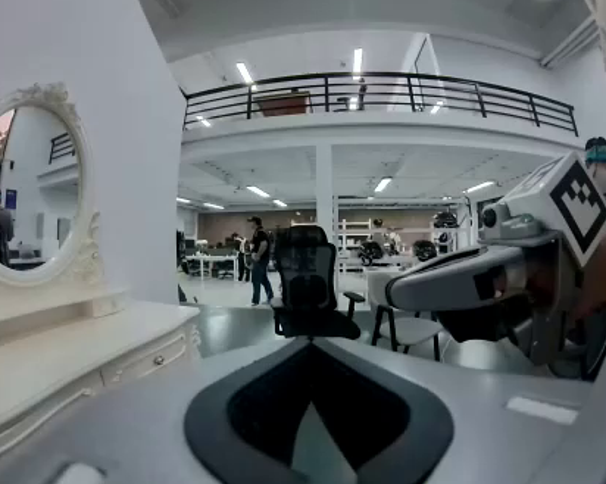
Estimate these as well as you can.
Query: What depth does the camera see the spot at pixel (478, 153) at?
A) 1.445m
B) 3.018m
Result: B
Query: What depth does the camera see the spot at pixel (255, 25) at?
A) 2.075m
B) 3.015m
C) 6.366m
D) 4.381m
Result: B
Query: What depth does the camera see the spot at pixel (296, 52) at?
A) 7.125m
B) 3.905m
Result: B
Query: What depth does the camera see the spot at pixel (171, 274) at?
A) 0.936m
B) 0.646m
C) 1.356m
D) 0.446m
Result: C
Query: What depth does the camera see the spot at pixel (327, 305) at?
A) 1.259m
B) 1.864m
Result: B
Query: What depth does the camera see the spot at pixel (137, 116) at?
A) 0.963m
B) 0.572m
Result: A
